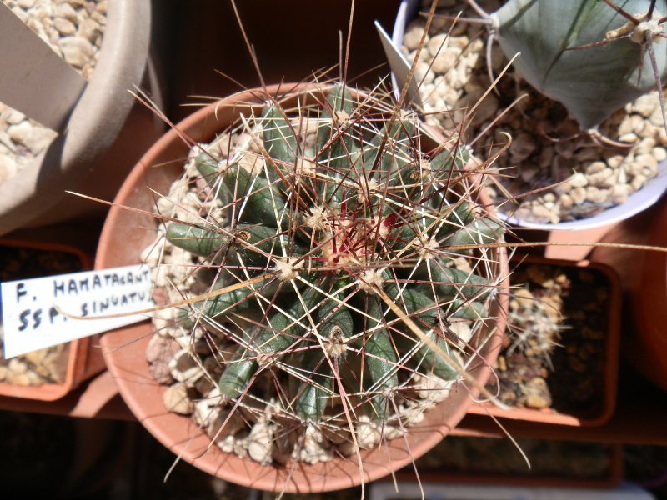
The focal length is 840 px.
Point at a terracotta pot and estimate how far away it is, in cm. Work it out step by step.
Position in the image: (136, 338)
Edges: (129, 178), (356, 482)
Apparent size = sqrt((356 - 129)^2 + (482 - 178)^2) = 379 px
True size ≈ 13.4 cm
Depth = focal length * true size / apparent size = 840 * 13.4 / 379 = 29.7 cm
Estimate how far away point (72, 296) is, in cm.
28.0
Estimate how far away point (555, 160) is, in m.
0.331
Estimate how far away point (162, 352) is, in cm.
31.1
